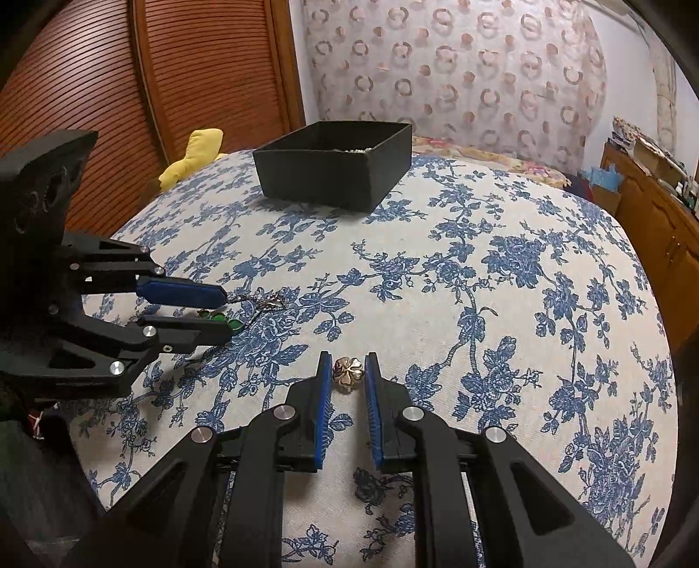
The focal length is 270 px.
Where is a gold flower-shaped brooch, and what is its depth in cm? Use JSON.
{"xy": [348, 369], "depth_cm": 12.7}
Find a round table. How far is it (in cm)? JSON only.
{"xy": [524, 306], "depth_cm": 14.6}
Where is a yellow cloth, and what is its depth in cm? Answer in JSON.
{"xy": [192, 157], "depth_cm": 57.6}
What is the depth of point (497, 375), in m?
0.119
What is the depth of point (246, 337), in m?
0.153
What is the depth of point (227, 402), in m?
0.125
